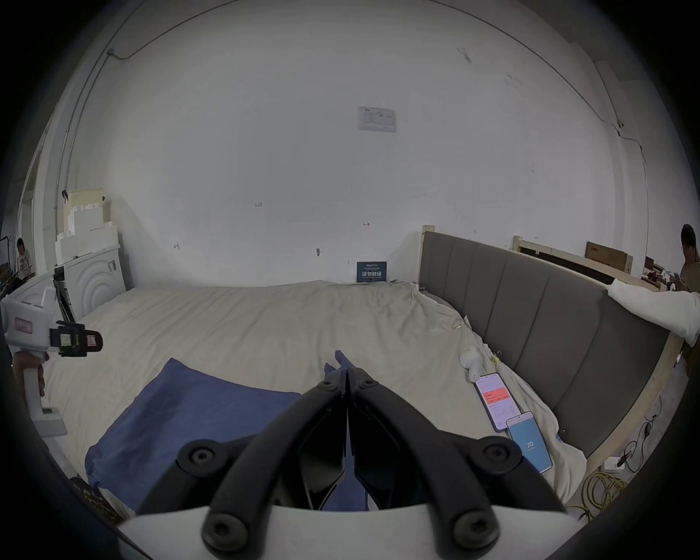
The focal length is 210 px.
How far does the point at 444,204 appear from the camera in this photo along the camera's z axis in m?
1.114

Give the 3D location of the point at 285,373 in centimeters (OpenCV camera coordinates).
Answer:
(-16.2, 23.2, 46.9)

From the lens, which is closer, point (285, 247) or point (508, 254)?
point (508, 254)

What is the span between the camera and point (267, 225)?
42.24 inches

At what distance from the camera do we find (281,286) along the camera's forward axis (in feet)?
3.617

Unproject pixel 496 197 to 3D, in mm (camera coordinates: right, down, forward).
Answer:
(994, -565, 1116)

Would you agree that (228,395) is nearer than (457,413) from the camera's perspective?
No

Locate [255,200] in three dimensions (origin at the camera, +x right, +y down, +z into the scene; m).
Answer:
(-0.527, -0.445, 1.025)

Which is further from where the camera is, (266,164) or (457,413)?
(266,164)

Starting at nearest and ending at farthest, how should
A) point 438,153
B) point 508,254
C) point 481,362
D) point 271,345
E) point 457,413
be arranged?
point 457,413, point 481,362, point 508,254, point 271,345, point 438,153

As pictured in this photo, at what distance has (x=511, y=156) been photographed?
102.1cm

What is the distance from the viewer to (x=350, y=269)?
46.77 inches

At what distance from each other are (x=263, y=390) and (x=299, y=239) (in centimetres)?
86.0

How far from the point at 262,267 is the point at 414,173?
103.2cm

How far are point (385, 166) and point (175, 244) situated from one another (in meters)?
1.406

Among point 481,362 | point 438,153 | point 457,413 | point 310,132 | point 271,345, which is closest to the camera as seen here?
point 457,413

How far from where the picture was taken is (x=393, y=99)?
2.945 ft

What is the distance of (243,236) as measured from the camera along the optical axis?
107.5 cm

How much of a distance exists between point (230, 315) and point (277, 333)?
26.3 cm

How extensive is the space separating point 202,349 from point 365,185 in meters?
1.059

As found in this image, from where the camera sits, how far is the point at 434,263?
915 mm

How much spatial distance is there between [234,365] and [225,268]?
2.753 ft

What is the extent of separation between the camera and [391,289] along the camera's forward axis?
3.327 feet
